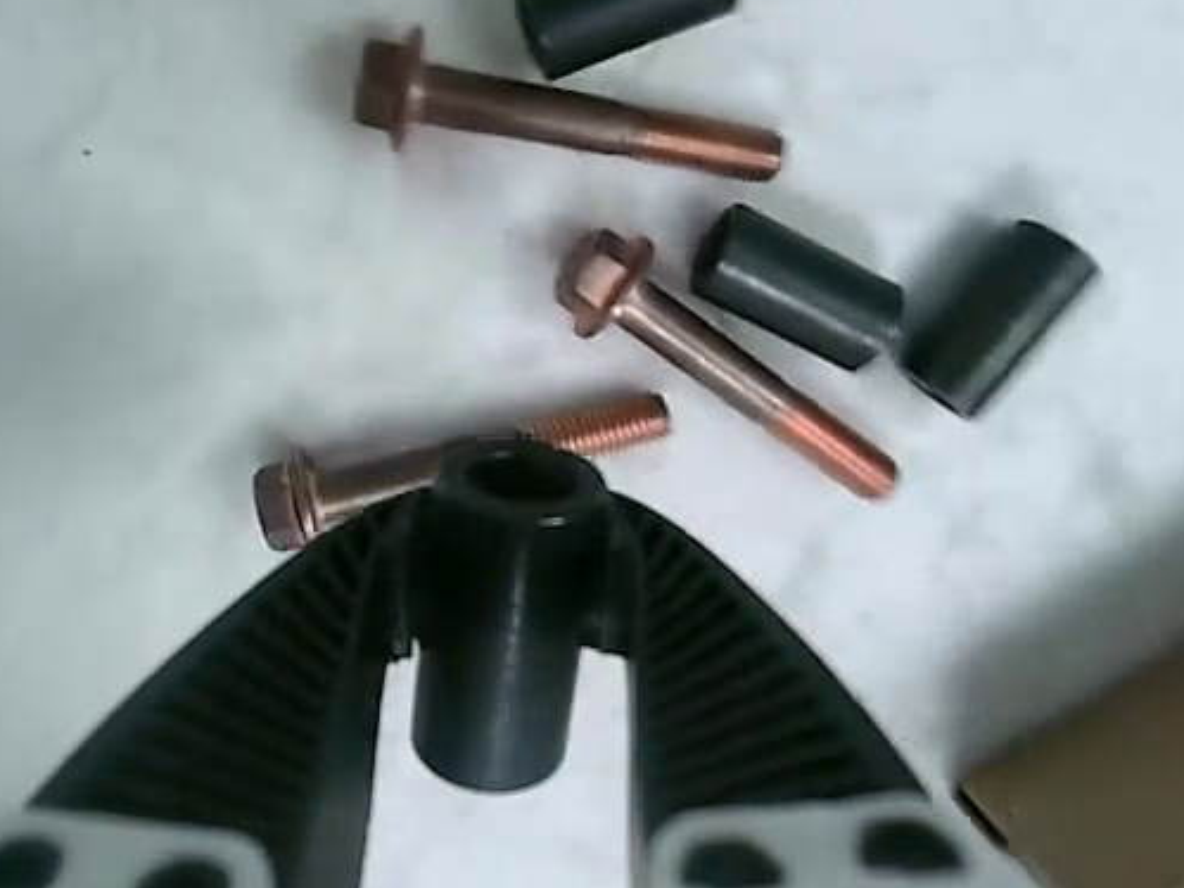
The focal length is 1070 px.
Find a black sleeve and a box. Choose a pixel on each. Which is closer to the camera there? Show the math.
Black sleeve: at (508, 623), depth ≈ 12.2 cm
Box: at (1144, 791), depth ≈ 18.9 cm
Compare the depths: 12.2 < 18.9
Closer to the camera: black sleeve
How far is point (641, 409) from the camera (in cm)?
18.8
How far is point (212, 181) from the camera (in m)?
0.180
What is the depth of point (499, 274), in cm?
18.7
